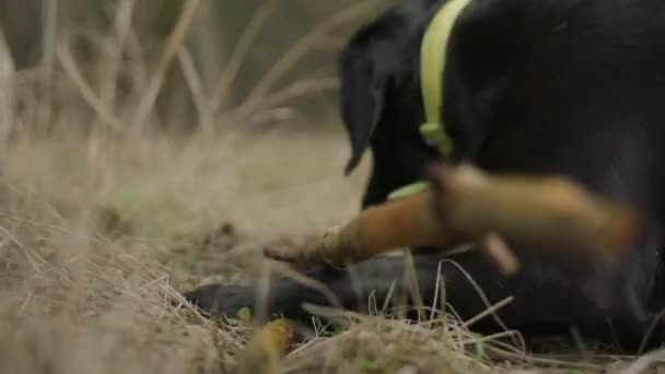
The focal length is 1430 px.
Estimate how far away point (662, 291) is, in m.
1.639
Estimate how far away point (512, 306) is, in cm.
158.1
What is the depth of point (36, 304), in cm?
141.4
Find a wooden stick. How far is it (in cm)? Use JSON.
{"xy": [482, 218], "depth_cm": 116.6}
